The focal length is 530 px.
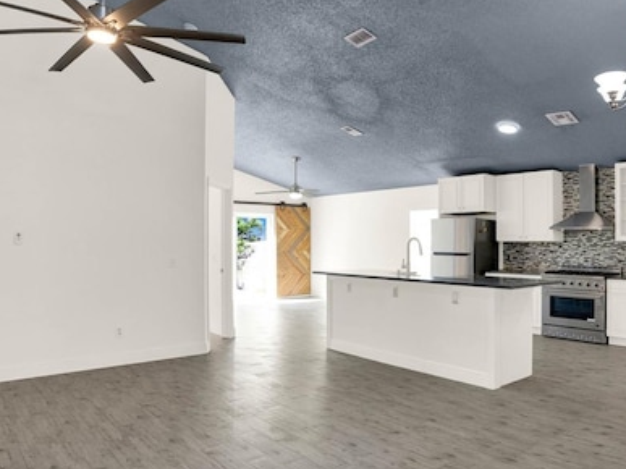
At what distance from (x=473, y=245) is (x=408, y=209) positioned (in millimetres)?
2635

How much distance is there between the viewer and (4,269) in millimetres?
5565

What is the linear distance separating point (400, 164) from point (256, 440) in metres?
6.18

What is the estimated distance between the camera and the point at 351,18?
16.3 feet

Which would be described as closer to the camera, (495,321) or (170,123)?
(495,321)

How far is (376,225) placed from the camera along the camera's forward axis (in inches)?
434

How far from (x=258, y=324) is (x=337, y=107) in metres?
3.67

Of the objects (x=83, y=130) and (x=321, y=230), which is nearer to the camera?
(x=83, y=130)

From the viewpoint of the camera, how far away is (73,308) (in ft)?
19.3

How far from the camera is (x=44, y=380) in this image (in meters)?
5.50

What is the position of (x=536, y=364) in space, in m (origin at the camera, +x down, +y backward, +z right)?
(1.41, -5.44, 2.41)

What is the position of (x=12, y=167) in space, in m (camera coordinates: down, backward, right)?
(-0.65, -5.64, -2.89)

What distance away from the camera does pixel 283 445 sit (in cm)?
349

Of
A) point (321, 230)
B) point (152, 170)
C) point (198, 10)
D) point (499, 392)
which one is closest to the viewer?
point (499, 392)

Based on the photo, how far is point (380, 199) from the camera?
10923 millimetres

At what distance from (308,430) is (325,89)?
4.40 metres

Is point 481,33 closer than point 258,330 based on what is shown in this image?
Yes

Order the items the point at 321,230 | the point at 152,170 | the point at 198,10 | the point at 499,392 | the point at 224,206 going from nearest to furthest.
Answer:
the point at 499,392 → the point at 198,10 → the point at 152,170 → the point at 224,206 → the point at 321,230

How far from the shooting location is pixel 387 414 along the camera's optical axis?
4035 mm

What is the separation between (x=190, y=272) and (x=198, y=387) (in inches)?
72.1

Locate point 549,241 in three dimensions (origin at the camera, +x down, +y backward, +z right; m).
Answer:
(0.11, -7.55, 3.55)

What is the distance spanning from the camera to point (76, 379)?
5.53 meters

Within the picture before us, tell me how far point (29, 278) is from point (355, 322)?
337cm
